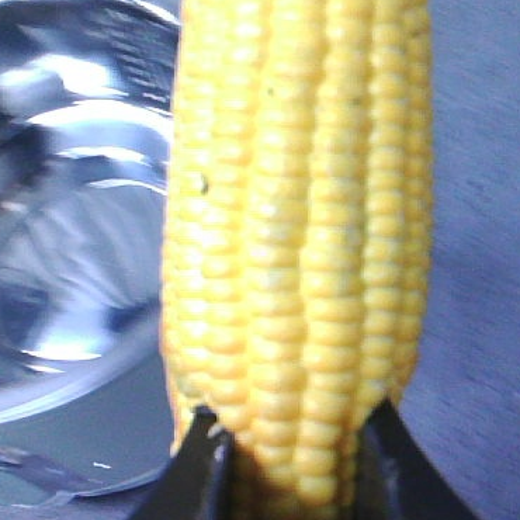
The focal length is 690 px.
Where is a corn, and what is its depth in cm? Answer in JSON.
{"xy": [300, 197], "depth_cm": 10.2}
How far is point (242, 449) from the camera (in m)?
0.10
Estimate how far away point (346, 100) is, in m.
0.10
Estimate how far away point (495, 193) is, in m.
0.41
